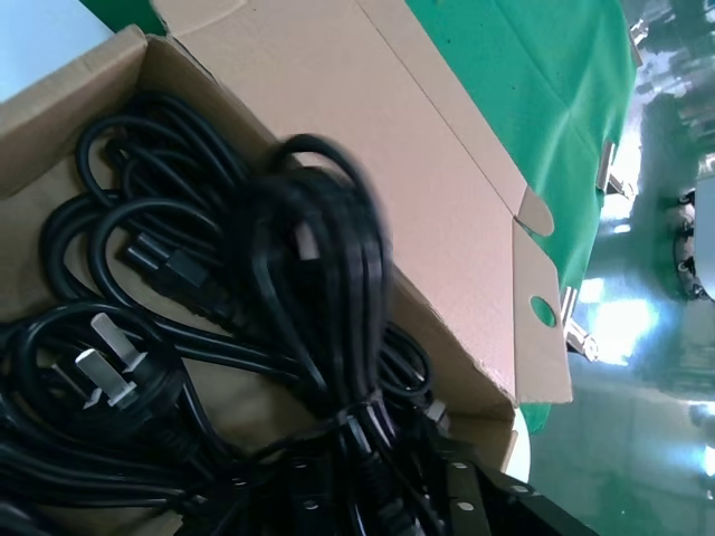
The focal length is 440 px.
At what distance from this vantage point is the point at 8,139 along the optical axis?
0.414 ft

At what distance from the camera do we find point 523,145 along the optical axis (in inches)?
15.66

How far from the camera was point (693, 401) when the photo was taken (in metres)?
2.686

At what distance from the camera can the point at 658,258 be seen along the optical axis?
2563 mm

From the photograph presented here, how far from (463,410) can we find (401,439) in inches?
4.43

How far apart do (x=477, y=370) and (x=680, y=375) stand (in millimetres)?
3110

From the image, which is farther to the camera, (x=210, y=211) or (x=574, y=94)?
(x=574, y=94)

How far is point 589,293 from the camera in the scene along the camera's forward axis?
207.2 centimetres

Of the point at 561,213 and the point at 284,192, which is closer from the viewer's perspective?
the point at 284,192

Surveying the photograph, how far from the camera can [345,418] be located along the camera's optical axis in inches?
5.65

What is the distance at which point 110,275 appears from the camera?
171 millimetres

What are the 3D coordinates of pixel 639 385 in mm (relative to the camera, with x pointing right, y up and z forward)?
(1451, -598, 2248)

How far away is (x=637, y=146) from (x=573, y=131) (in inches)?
99.74

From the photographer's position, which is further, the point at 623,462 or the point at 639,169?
the point at 639,169

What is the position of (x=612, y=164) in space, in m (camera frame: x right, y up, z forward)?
(0.293, 0.123, 0.504)

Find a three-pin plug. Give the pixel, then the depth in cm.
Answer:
[111, 363], 15.4 cm

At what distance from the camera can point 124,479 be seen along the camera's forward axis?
0.518ft

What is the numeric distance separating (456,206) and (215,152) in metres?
0.147
